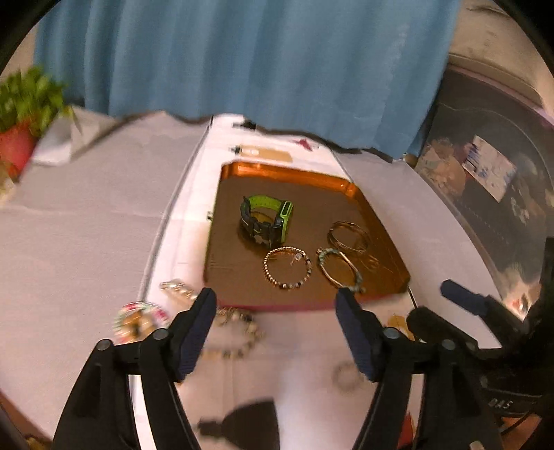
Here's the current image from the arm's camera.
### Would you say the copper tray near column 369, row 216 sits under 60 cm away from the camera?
yes

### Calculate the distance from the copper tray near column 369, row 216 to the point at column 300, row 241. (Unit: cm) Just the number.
14.5

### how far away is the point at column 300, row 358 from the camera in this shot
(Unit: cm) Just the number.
17.0

